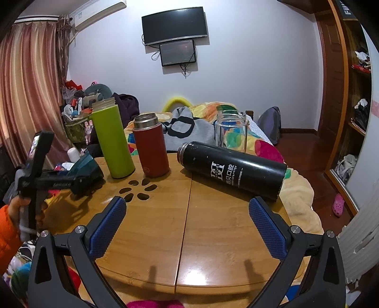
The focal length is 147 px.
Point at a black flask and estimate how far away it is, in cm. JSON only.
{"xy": [232, 170], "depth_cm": 22.3}
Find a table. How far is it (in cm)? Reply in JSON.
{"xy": [213, 237], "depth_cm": 17.2}
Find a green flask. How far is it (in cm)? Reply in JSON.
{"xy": [112, 142], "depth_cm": 28.4}
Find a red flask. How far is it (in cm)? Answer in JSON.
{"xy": [151, 147], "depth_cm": 27.7}
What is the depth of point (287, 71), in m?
1.32
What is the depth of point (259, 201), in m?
0.10
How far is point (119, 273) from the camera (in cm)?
12.4
